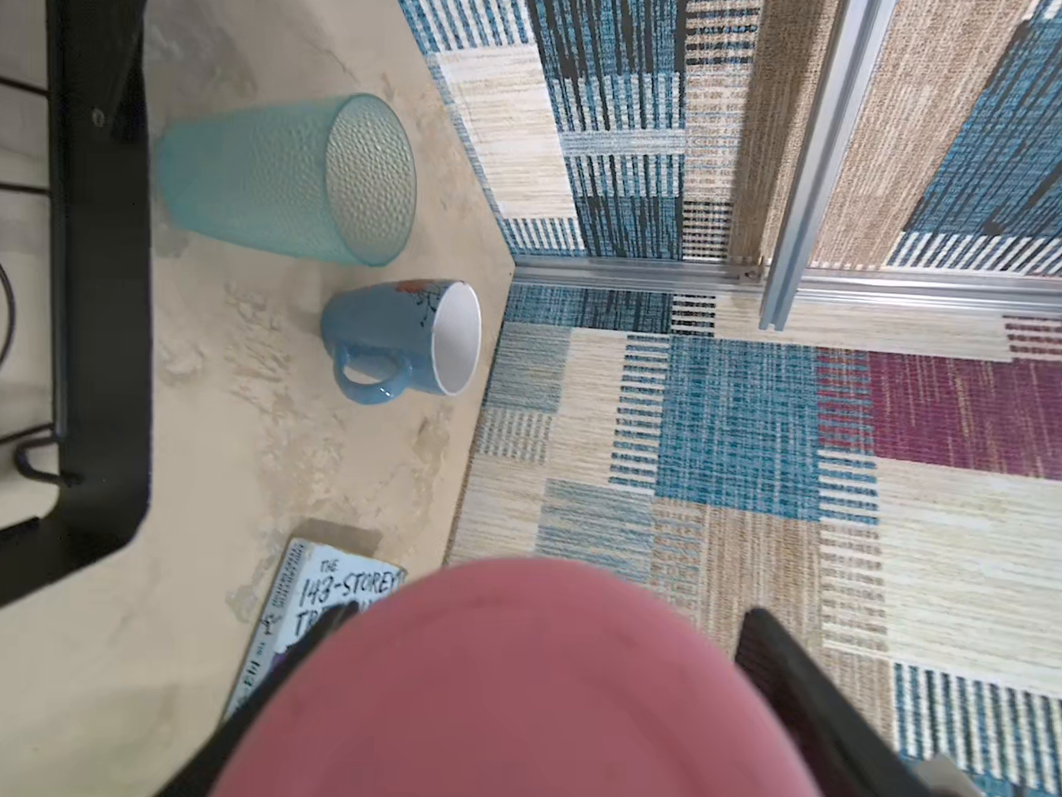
Lengthwise, the teal cup at <289, 179> comes in at around 126 mm.
For the teal cup at <289, 179> versus the book, closer to the camera is the teal cup.
